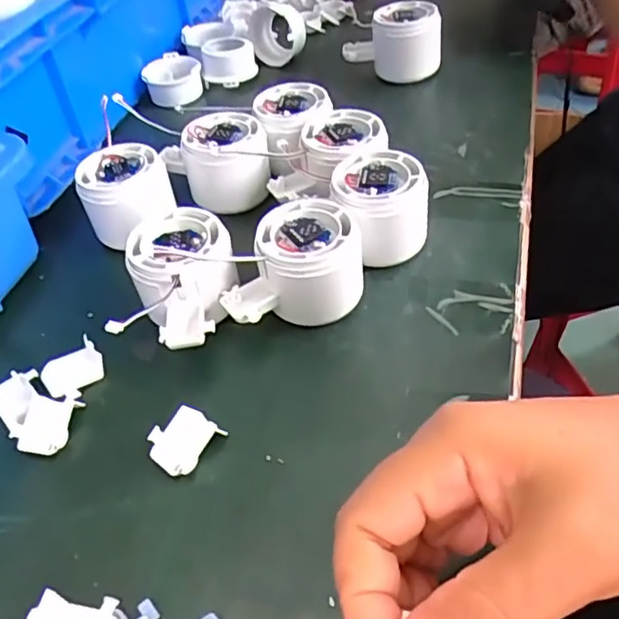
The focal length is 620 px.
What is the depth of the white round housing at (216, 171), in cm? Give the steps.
Opposite edges: (226, 111), (226, 214)
Real size ~ 7.1 cm
Size in the image = 214 - 111 = 103 px
Depth = focal length * real size / size in the image = 620 * 7.1 / 103 = 42.7 cm
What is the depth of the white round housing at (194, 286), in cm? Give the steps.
Opposite edges: (186, 206), (186, 346)
Real size ~ 7.9 cm
Size in the image = 346 - 206 = 140 px
Depth = focal length * real size / size in the image = 620 * 7.9 / 140 = 35.0 cm
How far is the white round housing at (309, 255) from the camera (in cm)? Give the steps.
Opposite edges: (308, 198), (308, 327)
Real size ~ 7.3 cm
Size in the image = 327 - 198 = 129 px
Depth = focal length * real size / size in the image = 620 * 7.3 / 129 = 35.1 cm
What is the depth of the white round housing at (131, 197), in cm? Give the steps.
Opposite edges: (83, 159), (124, 250)
Real size ~ 6.7 cm
Size in the image = sqrt((124 - 83)**2 + (250 - 159)**2) = 100 px
Depth = focal length * real size / size in the image = 620 * 6.7 / 100 = 41.5 cm
